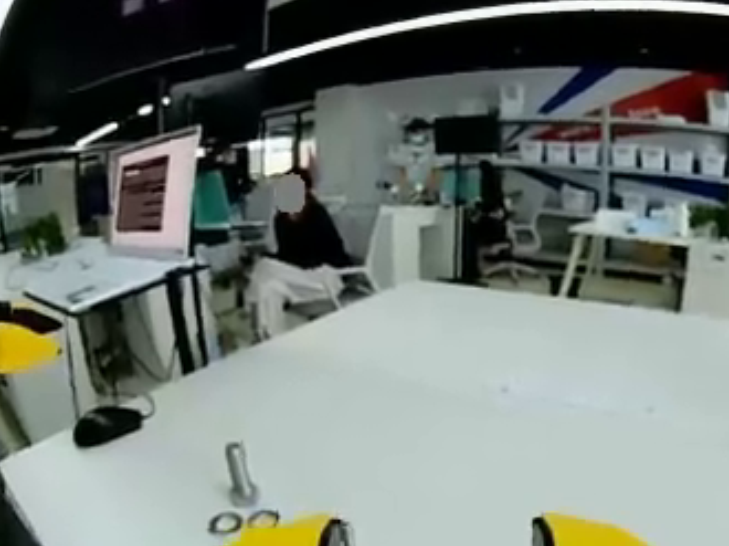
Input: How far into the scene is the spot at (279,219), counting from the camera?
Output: I'd say 2.82 m.
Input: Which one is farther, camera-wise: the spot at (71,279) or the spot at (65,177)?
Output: The farther one is the spot at (65,177).
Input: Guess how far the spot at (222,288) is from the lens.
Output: Around 3.67 m.
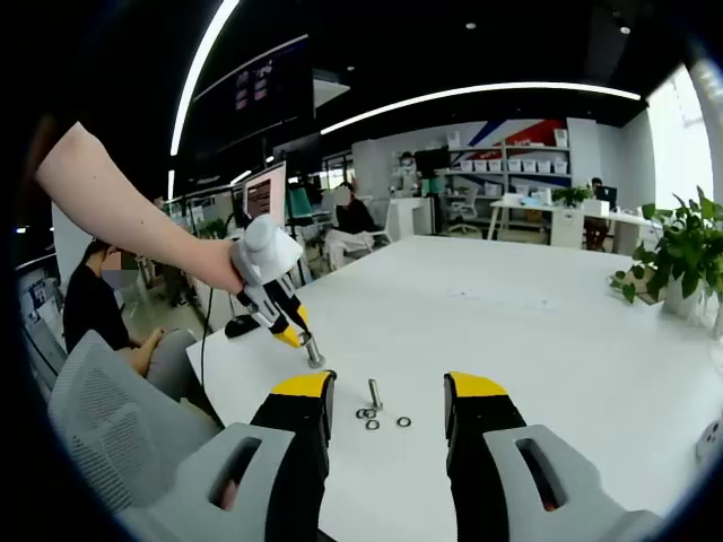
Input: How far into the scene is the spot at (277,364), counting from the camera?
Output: I'd say 0.41 m.
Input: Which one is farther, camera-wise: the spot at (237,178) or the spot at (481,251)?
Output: The farther one is the spot at (237,178).
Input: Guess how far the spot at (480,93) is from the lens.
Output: Around 3.89 m.
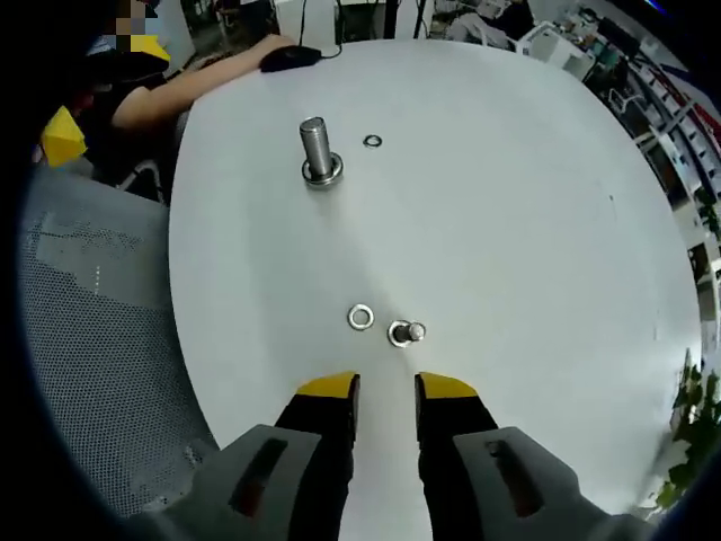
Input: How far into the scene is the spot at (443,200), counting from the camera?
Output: I'd say 0.20 m.
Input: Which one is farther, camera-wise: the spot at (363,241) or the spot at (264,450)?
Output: The farther one is the spot at (363,241).
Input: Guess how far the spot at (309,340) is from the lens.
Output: Around 0.17 m.
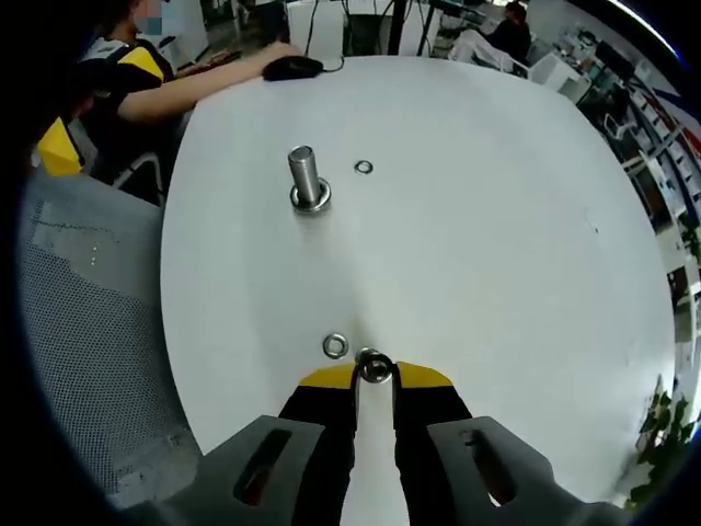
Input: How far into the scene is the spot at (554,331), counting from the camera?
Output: I'd say 0.18 m.
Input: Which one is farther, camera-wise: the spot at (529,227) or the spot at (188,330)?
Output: The farther one is the spot at (529,227).
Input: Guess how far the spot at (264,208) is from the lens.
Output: Around 0.21 m.
